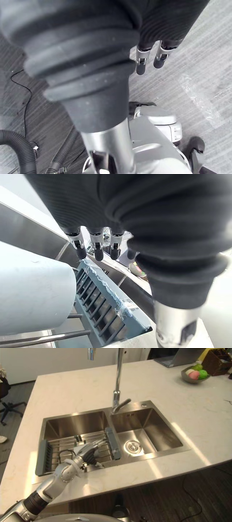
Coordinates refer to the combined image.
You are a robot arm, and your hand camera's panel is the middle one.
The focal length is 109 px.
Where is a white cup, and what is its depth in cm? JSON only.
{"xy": [32, 290], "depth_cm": 9.0}
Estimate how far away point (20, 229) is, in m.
0.253
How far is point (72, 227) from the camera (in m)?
0.103
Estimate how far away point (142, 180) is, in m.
0.049
